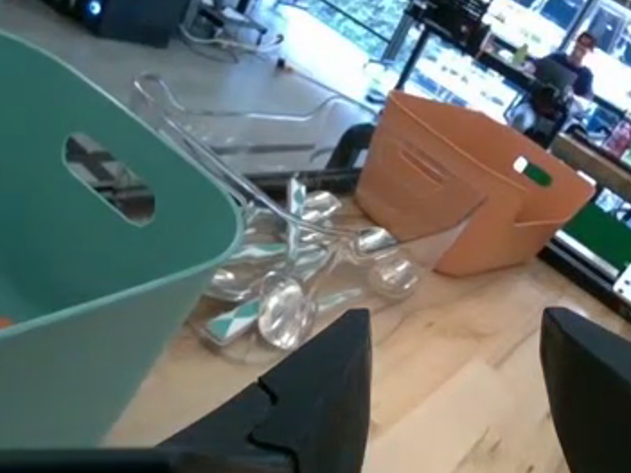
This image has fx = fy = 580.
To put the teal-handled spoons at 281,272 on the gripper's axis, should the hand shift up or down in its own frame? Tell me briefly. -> The gripper should go down.
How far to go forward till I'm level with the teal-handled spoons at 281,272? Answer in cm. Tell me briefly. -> Roughly 28.7 centimetres ahead of the tips.
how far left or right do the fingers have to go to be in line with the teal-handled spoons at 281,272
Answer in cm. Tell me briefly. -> Estimate: 10.0 centimetres left.
